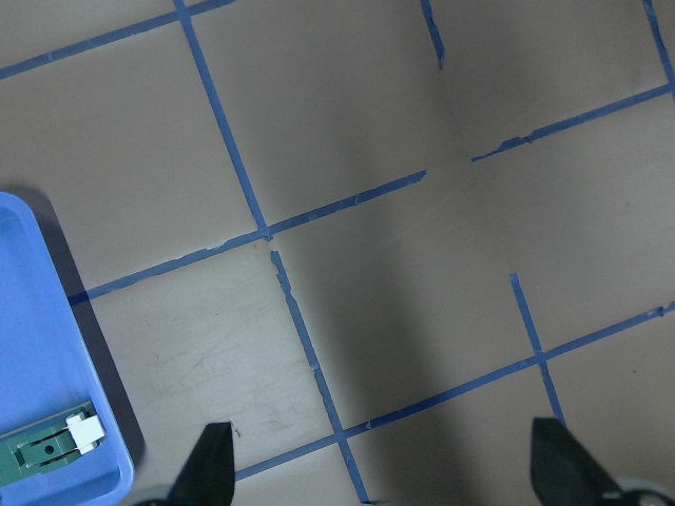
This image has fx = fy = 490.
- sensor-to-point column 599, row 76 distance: 53.9 cm
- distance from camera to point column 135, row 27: 49.2 cm
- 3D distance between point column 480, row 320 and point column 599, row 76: 30.2 cm
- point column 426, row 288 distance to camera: 53.5 cm
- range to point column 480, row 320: 54.2 cm
